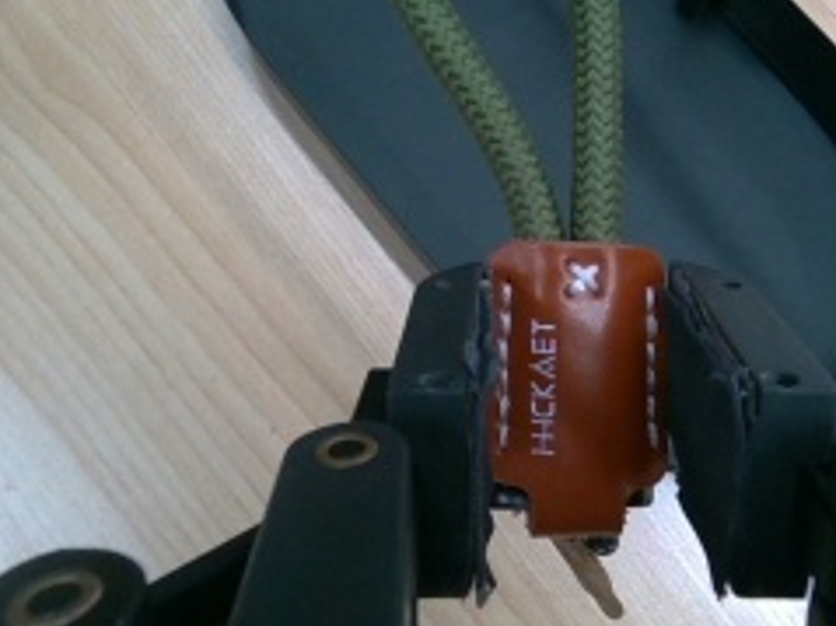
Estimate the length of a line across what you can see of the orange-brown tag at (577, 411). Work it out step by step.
Actual span ≈ 3.7 cm
Opposite edges: (577, 243), (577, 533)
Span in the image = 533 - 243 = 290 px
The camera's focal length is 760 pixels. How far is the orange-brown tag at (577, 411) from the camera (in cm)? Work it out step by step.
Depth = focal length * actual span / span in the image = 760 * 3.7 / 290 = 9.7 cm
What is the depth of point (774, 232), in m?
0.272
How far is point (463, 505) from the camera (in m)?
0.078
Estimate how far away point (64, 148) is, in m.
0.264
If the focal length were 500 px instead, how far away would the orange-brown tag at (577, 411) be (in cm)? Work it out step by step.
Depth = focal length * actual span / span in the image = 500 * 3.7 / 290 = 6.4 cm
